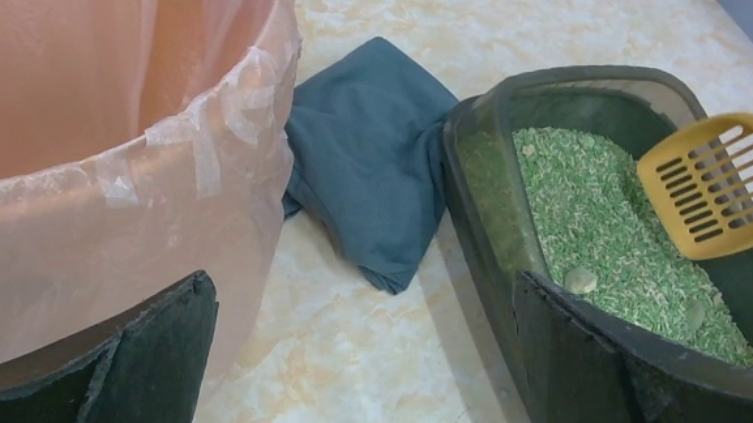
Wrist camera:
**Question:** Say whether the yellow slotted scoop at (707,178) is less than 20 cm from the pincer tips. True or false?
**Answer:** False

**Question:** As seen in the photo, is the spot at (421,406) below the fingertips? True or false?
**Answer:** True.

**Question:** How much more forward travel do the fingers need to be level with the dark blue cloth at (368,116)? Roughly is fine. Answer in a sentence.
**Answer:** The axial distance from the jaws to the dark blue cloth at (368,116) is 11 in.

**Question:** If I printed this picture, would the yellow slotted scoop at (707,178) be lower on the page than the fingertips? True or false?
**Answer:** False.

